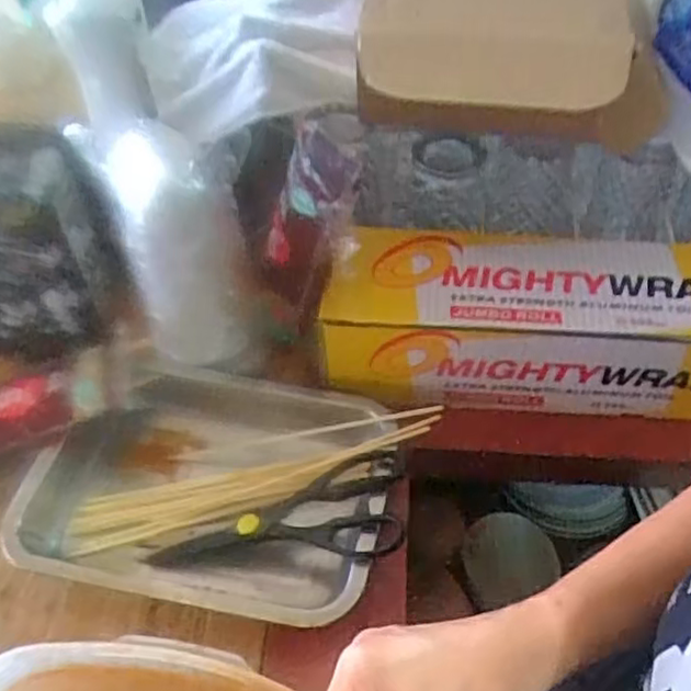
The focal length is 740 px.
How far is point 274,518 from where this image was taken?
54.9 centimetres

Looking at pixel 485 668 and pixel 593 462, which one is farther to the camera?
pixel 593 462

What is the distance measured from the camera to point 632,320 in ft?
1.810

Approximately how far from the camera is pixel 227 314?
581 mm

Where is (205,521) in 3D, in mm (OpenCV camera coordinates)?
(-106, 134, 572)

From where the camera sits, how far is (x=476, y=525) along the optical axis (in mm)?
1139

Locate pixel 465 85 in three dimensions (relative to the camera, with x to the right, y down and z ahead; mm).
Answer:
(116, -248, 717)

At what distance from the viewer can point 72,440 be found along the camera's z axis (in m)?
0.591

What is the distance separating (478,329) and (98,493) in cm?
31.9

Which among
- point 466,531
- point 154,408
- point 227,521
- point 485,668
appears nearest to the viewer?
point 485,668

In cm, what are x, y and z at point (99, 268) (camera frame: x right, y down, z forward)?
(-21.1, -6.6, 66.9)

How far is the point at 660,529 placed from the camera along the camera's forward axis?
355 mm

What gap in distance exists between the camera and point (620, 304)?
0.563 metres

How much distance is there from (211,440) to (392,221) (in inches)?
9.38

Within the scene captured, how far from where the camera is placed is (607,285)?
1.898ft

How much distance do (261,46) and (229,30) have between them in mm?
39

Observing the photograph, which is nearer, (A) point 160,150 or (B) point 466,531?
(A) point 160,150

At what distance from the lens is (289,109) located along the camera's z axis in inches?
24.34

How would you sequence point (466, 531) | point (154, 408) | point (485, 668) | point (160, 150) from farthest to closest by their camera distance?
point (466, 531)
point (154, 408)
point (160, 150)
point (485, 668)

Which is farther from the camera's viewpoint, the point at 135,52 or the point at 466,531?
the point at 466,531

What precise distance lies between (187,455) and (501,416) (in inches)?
10.53

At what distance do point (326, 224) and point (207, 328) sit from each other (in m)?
0.141

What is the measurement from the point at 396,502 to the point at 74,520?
9.61 inches
